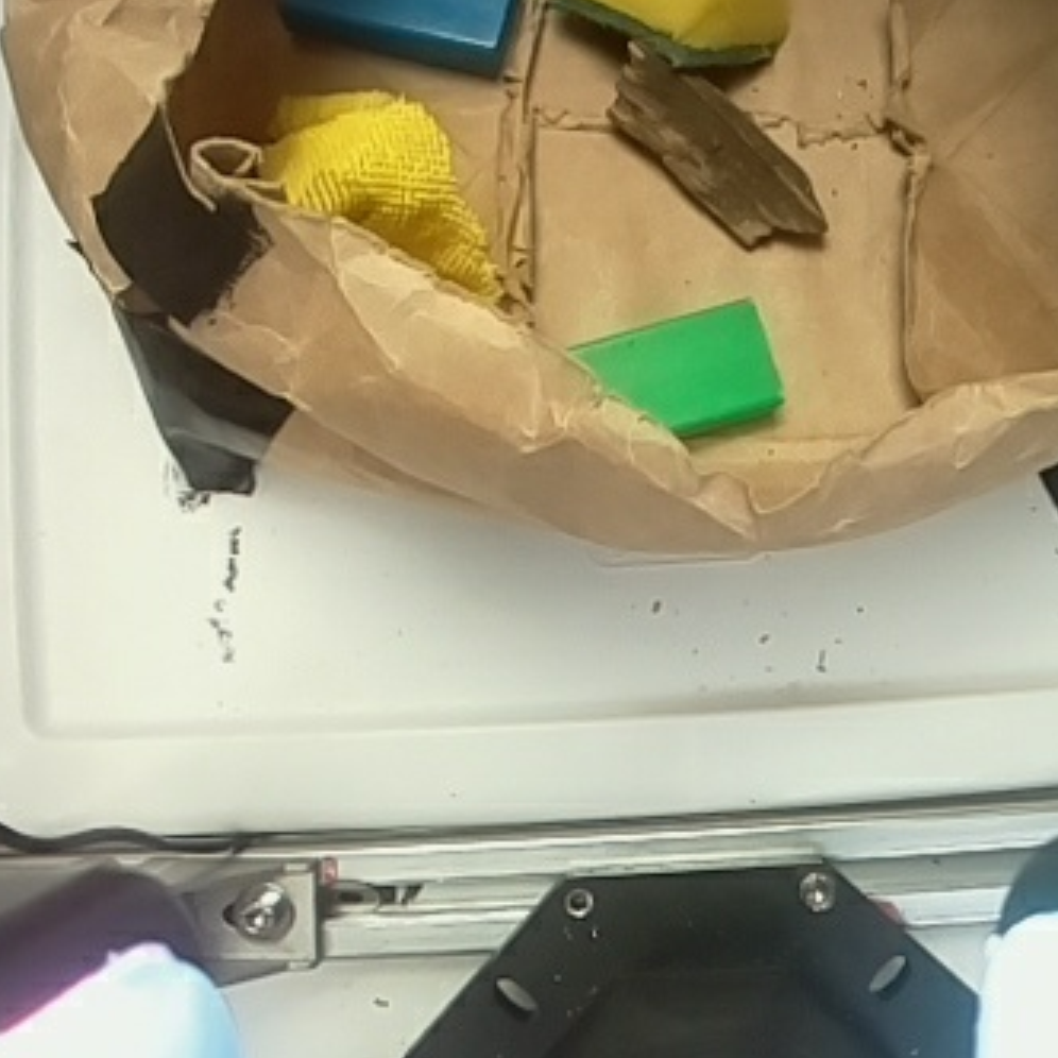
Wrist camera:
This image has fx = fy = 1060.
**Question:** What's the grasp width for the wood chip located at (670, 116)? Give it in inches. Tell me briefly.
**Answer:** The wood chip located at (670, 116) measures 0.9 inches across.

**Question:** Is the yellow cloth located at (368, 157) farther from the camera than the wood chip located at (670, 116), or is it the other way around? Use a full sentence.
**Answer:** Of the yellow cloth located at (368, 157) and the wood chip located at (670, 116), the one with the larger depth is the wood chip.

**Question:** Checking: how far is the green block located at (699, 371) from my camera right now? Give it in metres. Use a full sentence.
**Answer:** From the viewpoint of this photo, the green block located at (699, 371) is 0.274 metres away.

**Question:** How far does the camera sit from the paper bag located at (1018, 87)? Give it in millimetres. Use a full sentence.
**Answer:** The paper bag located at (1018, 87) lies at roughly 279 millimetres from the camera.

